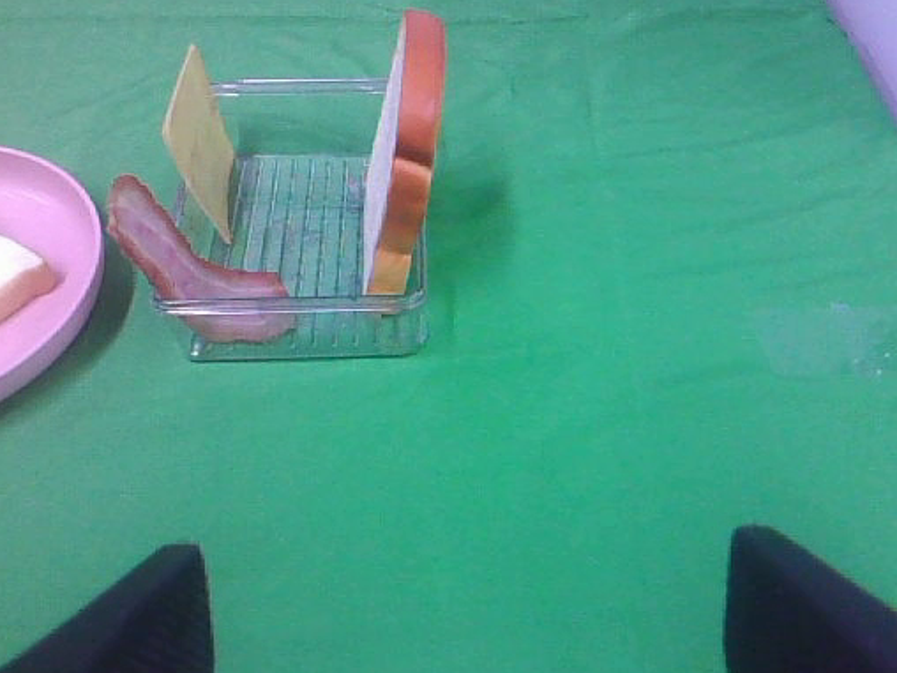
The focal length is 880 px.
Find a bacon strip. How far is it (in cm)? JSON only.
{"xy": [143, 226], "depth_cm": 42.0}
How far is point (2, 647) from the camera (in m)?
0.364
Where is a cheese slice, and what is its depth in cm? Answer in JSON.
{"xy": [13, 274], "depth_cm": 46.9}
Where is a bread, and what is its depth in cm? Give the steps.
Position in the image: (401, 161)
Opposite edges: (380, 293), (427, 13)
Span in the image = sqrt((427 - 380)^2 + (293 - 13)^2) = 284 px
True span ≈ 14.0 cm
Distance from the camera = focal length * true span / span in the image = 880 * 14.0 / 284 = 43.4 cm
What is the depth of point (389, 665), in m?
0.361
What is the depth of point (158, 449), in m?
0.426
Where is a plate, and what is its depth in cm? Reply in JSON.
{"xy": [29, 200], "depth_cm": 52.1}
